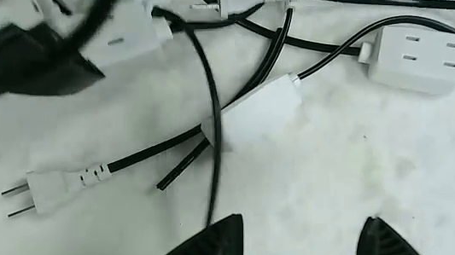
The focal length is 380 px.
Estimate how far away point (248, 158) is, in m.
0.21
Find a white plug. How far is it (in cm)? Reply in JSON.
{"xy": [53, 189], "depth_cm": 20.2}
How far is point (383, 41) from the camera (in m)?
0.21
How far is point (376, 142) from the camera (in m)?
0.22
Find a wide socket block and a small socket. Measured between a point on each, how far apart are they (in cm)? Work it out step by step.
Wide socket block: pixel (420, 54), depth ≈ 20.7 cm
Small socket: pixel (258, 109), depth ≈ 19.0 cm
Gap across the image ≈ 9.2 cm
Depth gap = 20.7 - 19.0 = 1.7 cm
Straight-line distance = √(gap across the image² + depth gap²) = √(9.2² + 1.7²) = 9.4 cm
